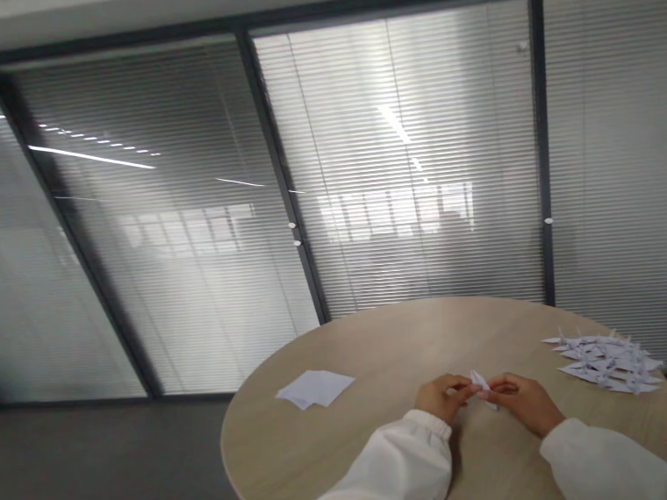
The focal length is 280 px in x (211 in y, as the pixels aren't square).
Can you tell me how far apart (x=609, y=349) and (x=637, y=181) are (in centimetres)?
104.0

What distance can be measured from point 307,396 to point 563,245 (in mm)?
1169

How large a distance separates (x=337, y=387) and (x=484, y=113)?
131.6 centimetres

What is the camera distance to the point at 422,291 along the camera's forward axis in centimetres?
171.3

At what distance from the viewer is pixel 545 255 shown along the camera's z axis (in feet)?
3.359

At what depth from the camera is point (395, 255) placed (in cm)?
175.0

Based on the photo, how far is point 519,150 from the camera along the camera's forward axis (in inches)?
39.42

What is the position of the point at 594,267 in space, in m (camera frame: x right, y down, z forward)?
(1.117, 0.094, 0.947)

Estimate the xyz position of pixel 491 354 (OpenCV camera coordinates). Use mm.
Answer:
(330, 303, 521)

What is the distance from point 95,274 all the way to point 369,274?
1510 millimetres

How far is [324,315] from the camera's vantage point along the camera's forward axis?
1498 millimetres

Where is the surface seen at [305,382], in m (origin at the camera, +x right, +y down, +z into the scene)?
(-0.054, 0.359, 0.601)

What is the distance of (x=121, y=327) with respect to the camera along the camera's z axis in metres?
2.009

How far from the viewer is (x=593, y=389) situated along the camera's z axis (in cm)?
33.6

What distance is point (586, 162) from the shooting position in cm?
91.9

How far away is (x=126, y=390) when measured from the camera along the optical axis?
213.5 centimetres
